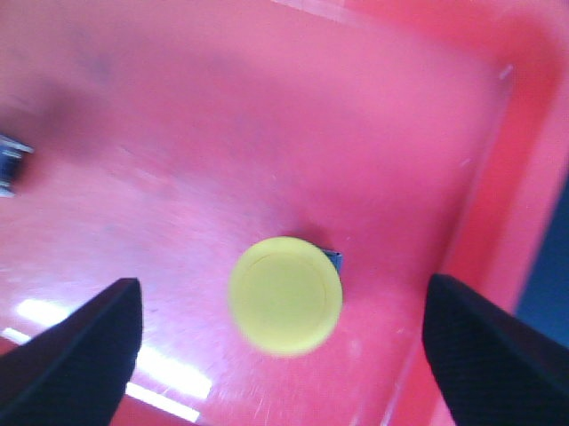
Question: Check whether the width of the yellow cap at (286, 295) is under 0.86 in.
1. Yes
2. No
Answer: 2.

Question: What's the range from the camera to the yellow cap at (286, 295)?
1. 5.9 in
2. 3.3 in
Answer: 1.

